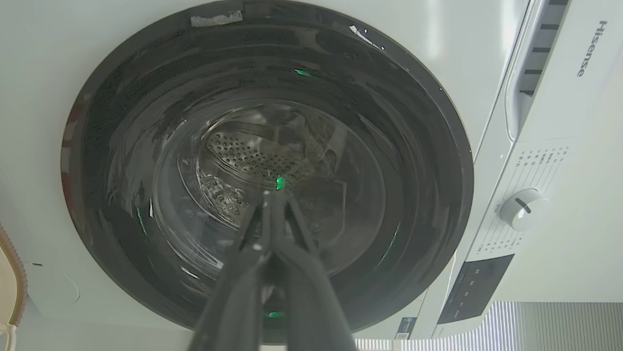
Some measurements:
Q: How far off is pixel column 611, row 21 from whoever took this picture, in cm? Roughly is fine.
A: Estimated at 36cm.
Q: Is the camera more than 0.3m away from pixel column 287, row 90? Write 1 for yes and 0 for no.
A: 1
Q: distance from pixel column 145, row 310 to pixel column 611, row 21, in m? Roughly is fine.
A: Somewhere around 0.77m.
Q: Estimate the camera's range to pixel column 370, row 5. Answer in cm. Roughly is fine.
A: 32cm or so.
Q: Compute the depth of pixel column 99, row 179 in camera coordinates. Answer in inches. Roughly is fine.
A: It's about 15in away.
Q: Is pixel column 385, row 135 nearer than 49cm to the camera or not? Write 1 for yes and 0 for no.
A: 1
